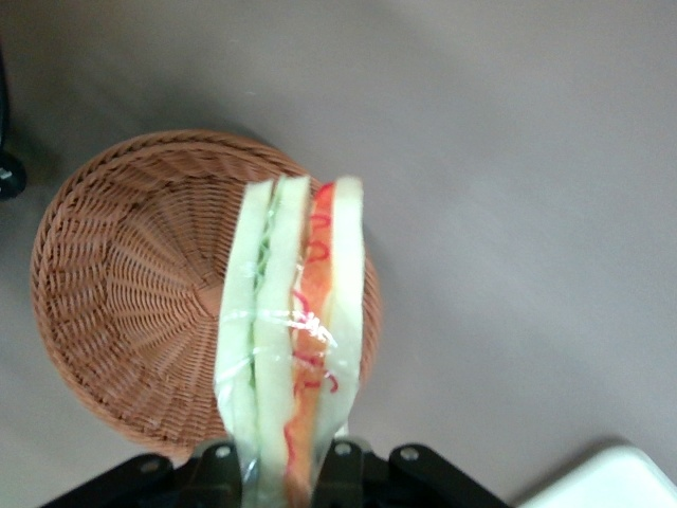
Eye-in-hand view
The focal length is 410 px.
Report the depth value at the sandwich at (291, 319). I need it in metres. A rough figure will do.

0.13

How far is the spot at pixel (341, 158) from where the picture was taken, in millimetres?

355

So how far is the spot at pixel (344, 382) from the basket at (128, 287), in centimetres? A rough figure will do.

31

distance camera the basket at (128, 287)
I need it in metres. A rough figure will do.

0.36

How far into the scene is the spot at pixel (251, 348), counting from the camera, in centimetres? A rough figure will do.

12

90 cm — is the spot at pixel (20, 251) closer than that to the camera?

yes

